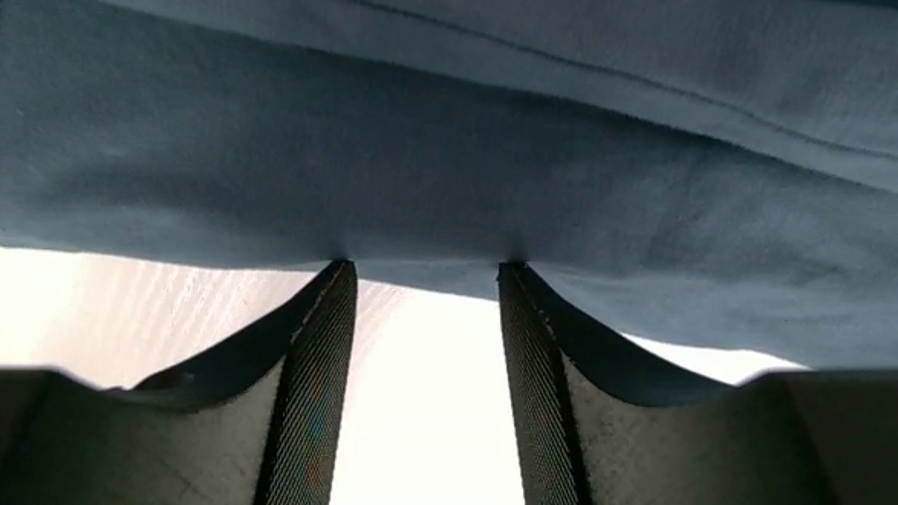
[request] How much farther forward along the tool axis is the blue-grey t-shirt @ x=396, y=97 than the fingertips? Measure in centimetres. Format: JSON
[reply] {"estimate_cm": 1.5}
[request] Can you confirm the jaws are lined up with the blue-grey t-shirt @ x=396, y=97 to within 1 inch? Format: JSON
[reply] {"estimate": false}
